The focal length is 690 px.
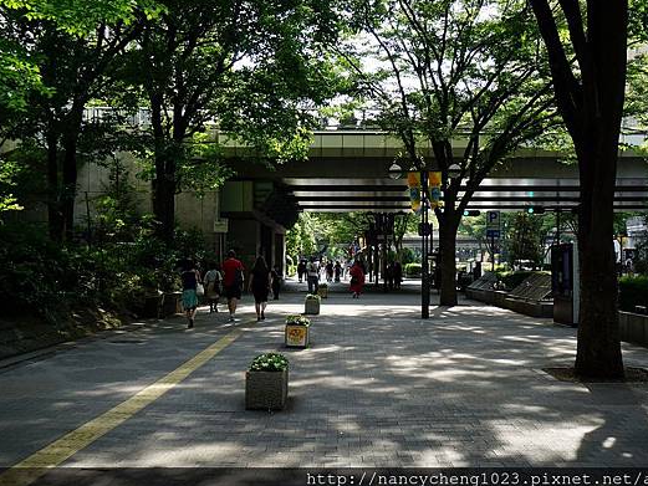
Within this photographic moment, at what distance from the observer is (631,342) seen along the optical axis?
1321 cm

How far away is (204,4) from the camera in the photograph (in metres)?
16.4

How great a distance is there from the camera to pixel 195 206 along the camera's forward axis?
1264 inches

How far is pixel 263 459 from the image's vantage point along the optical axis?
534cm

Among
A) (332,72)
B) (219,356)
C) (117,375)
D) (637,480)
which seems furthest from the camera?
(332,72)

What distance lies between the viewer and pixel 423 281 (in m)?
17.7

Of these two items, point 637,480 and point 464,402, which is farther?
point 464,402

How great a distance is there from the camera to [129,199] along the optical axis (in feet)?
90.1

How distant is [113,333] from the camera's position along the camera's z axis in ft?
46.9

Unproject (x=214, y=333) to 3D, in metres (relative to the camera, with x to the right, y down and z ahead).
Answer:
(-2.28, 1.89, 14.32)

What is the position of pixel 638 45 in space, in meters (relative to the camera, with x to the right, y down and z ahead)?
(8.78, -5.52, 19.09)

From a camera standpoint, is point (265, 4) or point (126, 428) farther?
point (265, 4)

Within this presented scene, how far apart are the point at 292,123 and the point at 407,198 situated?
2230cm

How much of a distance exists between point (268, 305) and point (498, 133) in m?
9.68

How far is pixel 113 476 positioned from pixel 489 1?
20016 millimetres

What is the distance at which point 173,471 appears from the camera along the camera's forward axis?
502 cm

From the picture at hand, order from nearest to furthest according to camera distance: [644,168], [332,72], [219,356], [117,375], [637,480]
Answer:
[637,480], [117,375], [219,356], [332,72], [644,168]

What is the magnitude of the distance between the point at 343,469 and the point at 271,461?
0.59 metres

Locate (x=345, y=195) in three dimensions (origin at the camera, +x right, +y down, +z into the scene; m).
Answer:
(1.27, -2.84, 41.30)

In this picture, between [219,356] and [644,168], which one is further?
[644,168]

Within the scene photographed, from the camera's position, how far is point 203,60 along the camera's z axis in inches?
749

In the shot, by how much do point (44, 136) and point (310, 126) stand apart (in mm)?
7615

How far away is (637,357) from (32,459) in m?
9.33
